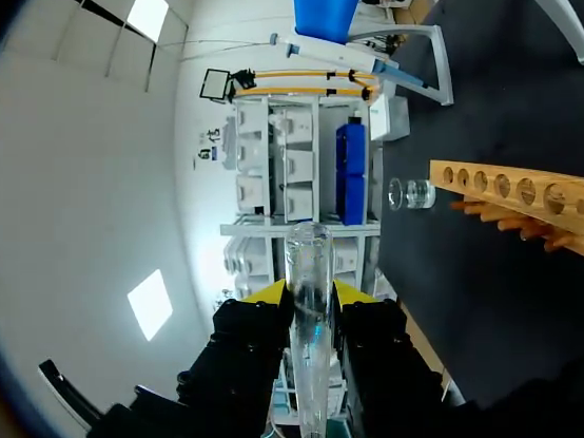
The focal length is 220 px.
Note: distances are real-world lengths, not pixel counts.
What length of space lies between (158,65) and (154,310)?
265.3cm

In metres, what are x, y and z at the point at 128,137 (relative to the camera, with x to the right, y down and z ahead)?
(-1.576, -0.712, 1.577)

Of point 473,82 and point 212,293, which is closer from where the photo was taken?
point 473,82

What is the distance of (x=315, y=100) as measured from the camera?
5.359 ft

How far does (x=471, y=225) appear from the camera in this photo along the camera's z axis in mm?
260

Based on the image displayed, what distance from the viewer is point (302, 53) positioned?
0.232 metres

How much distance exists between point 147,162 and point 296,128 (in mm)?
1601

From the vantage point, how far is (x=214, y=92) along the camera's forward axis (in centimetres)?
143.4

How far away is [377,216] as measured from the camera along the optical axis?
204.7cm

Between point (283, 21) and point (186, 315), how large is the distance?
13.061ft

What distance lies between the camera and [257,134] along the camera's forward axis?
1.849 m

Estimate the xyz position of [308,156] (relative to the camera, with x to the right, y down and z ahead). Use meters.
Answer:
(0.126, -0.492, 1.713)

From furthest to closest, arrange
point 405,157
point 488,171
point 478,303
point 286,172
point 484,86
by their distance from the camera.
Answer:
point 286,172 → point 405,157 → point 478,303 → point 484,86 → point 488,171

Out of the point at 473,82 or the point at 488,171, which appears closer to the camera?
the point at 488,171

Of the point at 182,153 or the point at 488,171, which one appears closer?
the point at 488,171

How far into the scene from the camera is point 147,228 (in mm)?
2007

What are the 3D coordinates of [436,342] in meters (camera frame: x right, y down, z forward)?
(0.285, 0.261, 0.330)

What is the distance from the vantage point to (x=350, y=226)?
189.5 cm

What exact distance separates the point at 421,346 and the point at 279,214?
194.9 cm

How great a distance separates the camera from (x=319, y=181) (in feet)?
7.687

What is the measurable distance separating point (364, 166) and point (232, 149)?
1438 millimetres

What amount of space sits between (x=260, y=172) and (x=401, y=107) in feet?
5.656

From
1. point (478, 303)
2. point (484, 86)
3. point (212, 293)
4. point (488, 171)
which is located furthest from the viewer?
point (212, 293)
